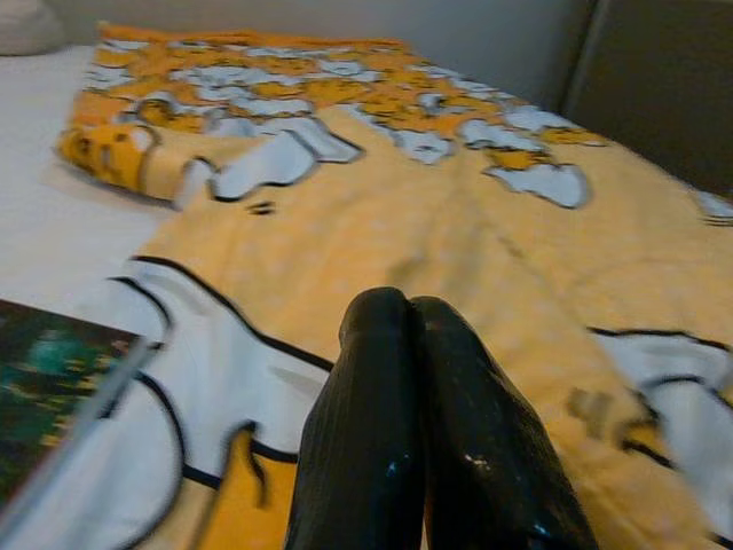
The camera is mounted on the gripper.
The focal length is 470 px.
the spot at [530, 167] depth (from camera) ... 59.3 cm.
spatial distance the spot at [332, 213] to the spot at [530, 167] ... 33.5 cm.
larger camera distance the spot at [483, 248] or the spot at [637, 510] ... The spot at [483, 248].
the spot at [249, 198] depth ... 39.6 cm.
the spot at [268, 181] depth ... 41.1 cm.
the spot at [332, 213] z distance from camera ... 37.3 cm.
